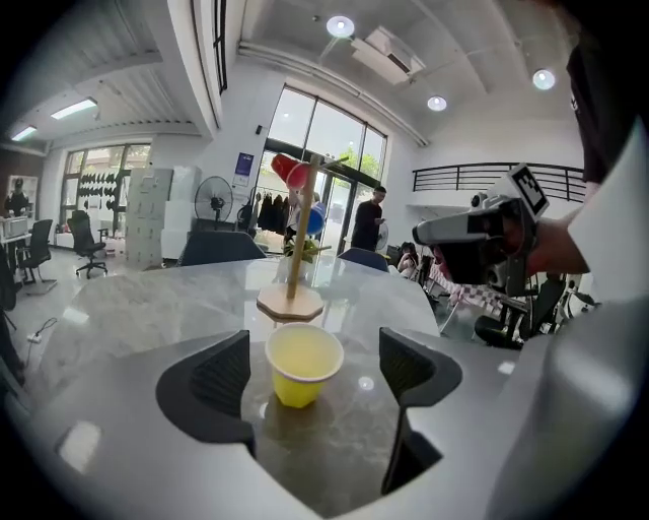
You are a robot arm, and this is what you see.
> Which is the closer of the two, point [397, 192] or the yellow cup at [303, 361]?
The yellow cup at [303, 361]
> How much distance separates the camera from point [285, 314]?
0.3 m
> I'm checking: point [447, 193] further than 2 m from the camera?
Yes
> What's the distance from my viewpoint to point [450, 186]?
3.6 m
